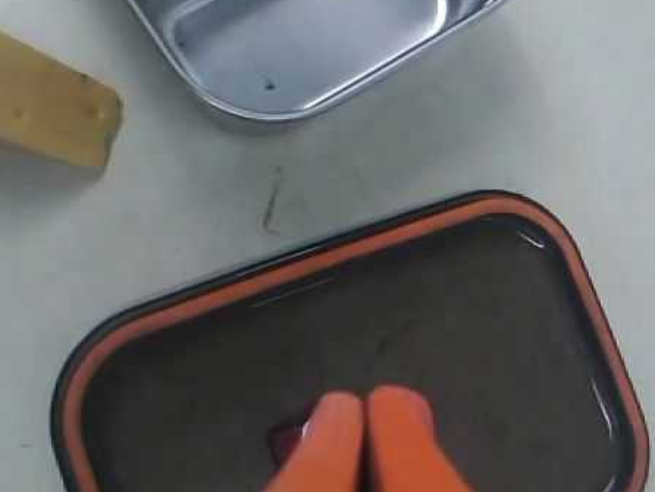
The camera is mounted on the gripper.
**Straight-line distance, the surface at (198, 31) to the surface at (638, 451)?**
That's roughly 25.7 centimeters.

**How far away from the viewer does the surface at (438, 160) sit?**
It's roughly 31.5 centimeters from the lens.

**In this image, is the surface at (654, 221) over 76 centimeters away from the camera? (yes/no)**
No.

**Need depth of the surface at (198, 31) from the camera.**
Roughly 30.7 centimeters.

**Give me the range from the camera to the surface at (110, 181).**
The surface at (110, 181) sits about 29.2 centimeters away.

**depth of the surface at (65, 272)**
Close to 28.4 centimeters.

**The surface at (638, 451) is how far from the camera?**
30.4 centimeters, roughly.

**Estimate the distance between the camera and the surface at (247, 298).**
It's about 29.0 centimeters away.

